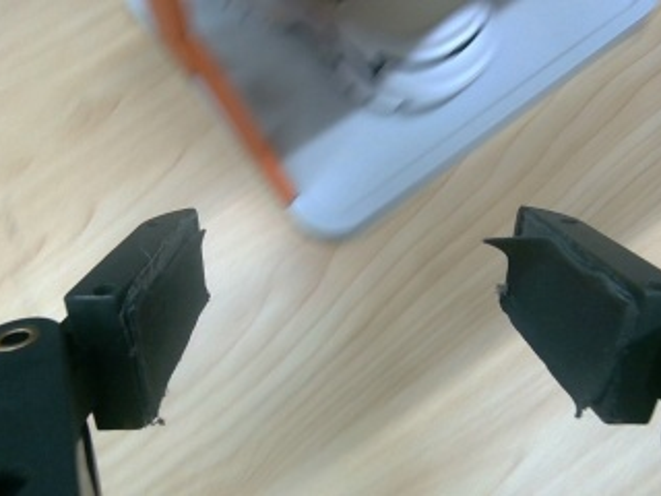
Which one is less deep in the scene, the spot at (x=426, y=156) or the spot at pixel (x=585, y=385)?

Going with the spot at pixel (x=585, y=385).

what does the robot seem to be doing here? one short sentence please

it seems to be moving its open gripper over a table near a grey object with an orange edge.

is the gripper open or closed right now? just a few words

open, holding nothing

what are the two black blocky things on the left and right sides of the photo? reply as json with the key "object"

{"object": "gripper fingers"}

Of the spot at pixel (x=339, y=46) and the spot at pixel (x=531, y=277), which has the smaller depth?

Looks like the spot at pixel (x=531, y=277).

